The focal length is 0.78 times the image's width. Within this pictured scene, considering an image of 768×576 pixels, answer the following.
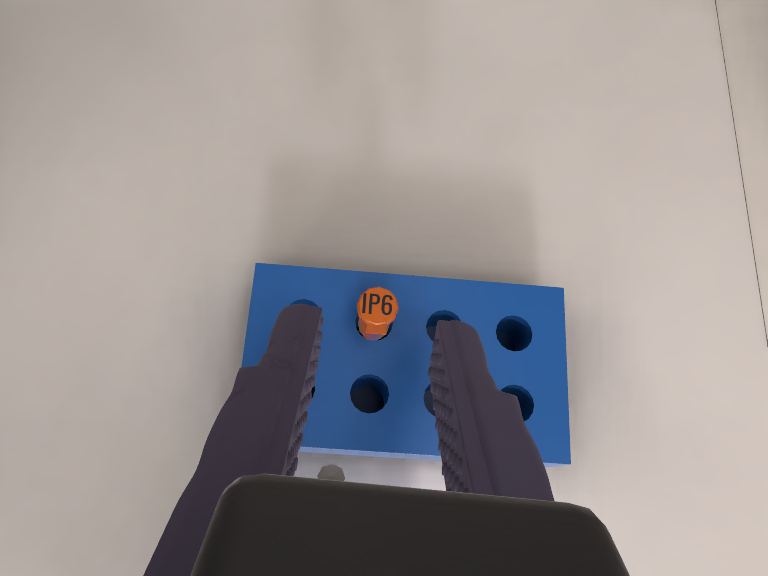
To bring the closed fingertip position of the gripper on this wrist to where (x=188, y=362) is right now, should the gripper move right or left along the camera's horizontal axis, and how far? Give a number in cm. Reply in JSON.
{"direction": "left", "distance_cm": 6.9}

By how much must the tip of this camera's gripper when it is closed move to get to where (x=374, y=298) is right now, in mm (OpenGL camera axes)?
(-1, 11, -19)

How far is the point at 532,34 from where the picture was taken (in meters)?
0.281

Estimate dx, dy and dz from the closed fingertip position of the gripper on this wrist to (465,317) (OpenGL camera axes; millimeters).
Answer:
(30, 4, -40)

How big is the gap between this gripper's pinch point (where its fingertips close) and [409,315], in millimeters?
40

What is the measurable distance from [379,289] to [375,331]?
0.52 inches

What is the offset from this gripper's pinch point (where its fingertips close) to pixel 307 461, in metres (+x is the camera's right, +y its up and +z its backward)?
(-0.025, -0.046, -0.045)

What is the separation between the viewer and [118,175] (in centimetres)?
24.2

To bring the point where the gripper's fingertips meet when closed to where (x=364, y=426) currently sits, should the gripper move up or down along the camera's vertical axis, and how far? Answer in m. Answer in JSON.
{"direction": "down", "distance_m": 0.030}

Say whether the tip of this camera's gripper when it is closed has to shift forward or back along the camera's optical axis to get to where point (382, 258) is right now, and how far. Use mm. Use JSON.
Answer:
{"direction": "forward", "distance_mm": 71}

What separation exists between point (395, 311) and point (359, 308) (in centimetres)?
1.1

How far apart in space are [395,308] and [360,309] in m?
0.011

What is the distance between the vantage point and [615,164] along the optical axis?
26.2 centimetres

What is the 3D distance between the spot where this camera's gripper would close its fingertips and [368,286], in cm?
4.3

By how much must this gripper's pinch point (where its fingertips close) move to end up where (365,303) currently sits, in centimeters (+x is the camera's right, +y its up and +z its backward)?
(-0.4, 1.0, -1.8)

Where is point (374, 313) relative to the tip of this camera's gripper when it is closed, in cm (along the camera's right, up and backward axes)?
(-0.1, 0.7, -1.7)

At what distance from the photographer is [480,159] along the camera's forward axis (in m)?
0.257

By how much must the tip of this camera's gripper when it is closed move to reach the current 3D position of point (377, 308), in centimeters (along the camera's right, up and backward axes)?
(0.0, 0.8, -1.8)

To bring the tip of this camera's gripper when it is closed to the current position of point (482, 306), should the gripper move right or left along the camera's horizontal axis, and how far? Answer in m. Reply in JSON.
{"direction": "right", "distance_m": 0.036}

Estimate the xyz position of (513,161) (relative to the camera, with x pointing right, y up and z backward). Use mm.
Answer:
(55, 54, -258)
